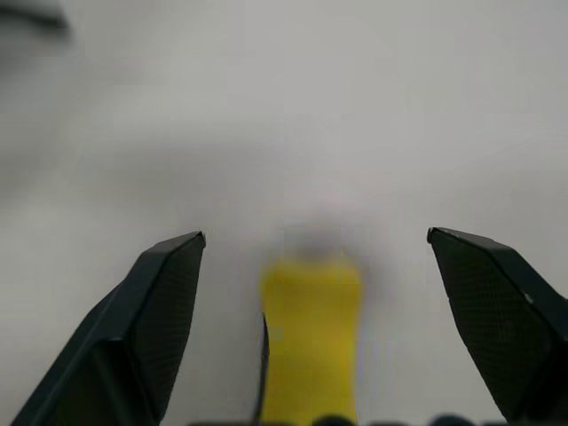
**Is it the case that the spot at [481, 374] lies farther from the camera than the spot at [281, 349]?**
No

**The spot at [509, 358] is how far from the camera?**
6.8 centimeters

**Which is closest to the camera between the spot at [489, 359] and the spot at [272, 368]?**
The spot at [489, 359]

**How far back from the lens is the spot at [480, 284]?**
7.8 centimeters

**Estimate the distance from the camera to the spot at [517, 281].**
6.8 centimeters

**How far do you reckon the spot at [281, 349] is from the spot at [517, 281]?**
7.2 centimeters

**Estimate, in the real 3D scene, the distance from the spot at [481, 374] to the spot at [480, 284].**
2.0 centimeters

